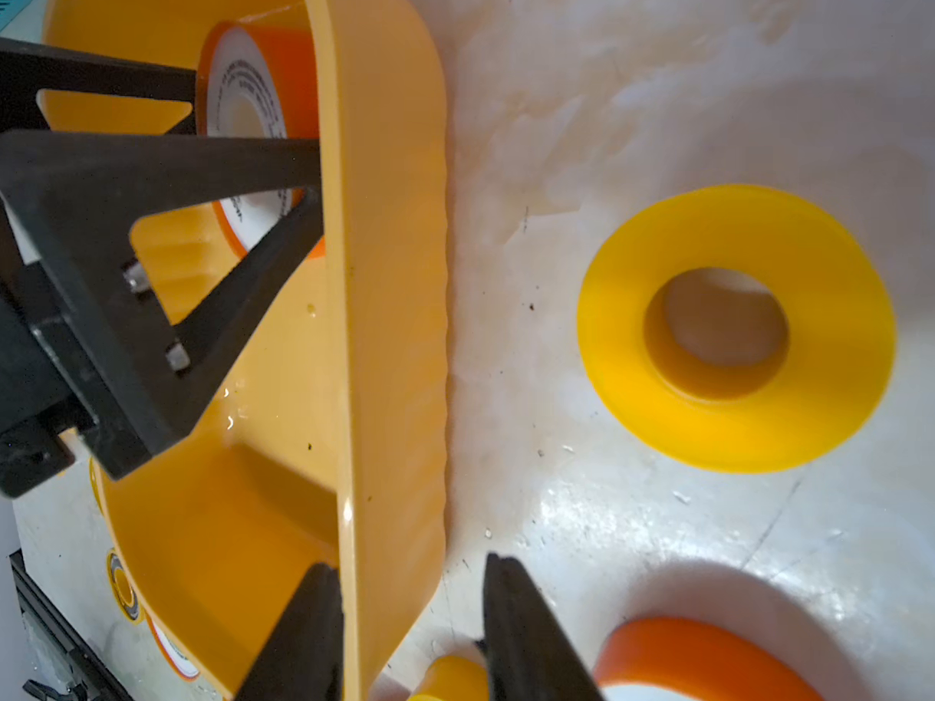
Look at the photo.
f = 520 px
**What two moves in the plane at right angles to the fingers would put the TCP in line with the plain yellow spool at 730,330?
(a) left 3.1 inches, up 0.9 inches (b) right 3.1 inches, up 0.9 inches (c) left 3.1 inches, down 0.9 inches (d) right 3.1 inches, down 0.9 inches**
b

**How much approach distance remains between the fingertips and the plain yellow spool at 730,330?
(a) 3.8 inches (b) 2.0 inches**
b

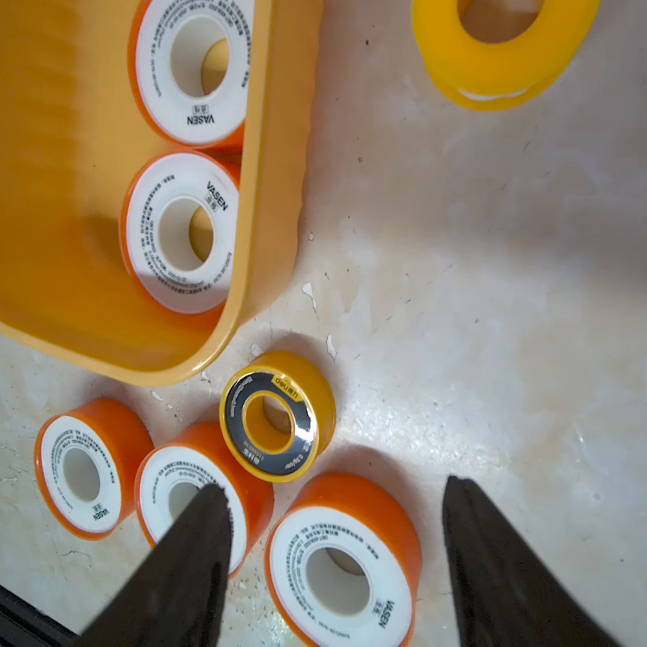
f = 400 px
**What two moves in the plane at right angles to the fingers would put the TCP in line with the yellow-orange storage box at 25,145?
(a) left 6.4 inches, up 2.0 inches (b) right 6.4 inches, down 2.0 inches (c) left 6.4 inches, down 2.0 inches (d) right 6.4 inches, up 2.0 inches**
a

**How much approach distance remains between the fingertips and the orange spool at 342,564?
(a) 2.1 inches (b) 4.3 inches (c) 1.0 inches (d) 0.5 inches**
a

